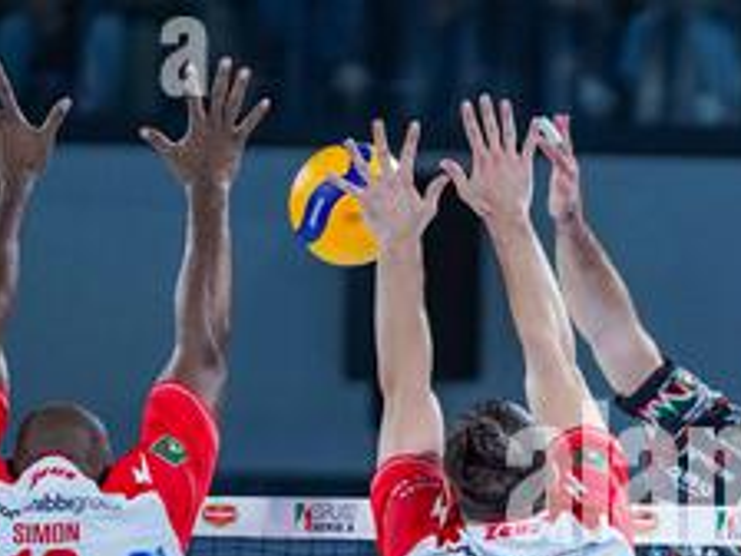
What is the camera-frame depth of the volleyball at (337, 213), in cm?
902.3
